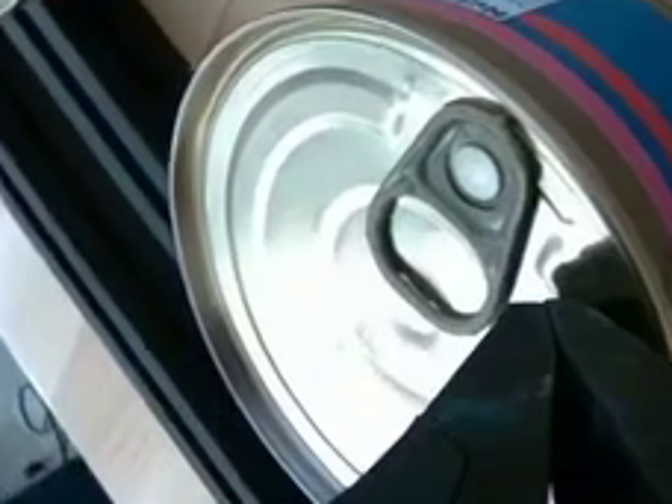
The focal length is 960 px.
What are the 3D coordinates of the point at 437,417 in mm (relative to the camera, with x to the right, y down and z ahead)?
(8, 13, 76)

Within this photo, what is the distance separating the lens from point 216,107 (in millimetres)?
138

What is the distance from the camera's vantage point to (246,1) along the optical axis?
188mm

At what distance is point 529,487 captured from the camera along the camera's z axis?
0.212ft

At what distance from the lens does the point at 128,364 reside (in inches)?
10.05

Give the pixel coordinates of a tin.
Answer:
[473, 219]

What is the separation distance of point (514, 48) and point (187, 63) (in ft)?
0.37

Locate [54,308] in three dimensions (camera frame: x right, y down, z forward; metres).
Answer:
(-0.091, 0.018, 0.327)

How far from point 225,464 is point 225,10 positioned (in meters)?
0.11

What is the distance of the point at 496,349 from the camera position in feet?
0.30

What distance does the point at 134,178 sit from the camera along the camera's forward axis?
21.8cm

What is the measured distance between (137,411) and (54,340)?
46 mm

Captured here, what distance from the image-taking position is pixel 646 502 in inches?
2.63

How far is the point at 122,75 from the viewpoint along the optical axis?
214mm
